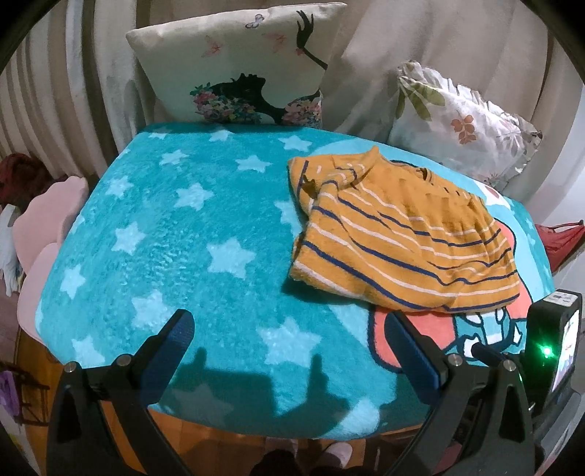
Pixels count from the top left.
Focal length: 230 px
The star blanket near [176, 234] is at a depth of 26.4 cm.
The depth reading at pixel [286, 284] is 24.5 cm.
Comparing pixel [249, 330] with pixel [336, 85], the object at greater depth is pixel [336, 85].
